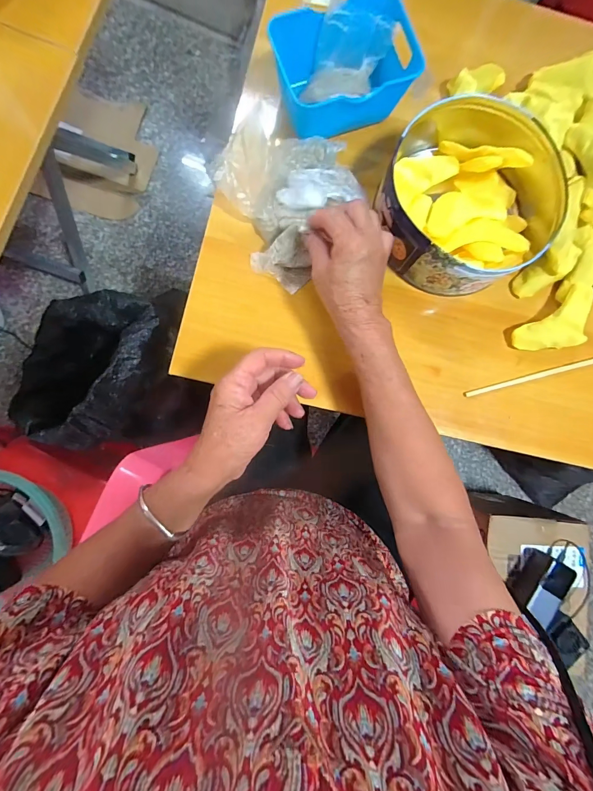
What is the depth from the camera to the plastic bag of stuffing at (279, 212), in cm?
37.6
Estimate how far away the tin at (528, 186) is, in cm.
38.9
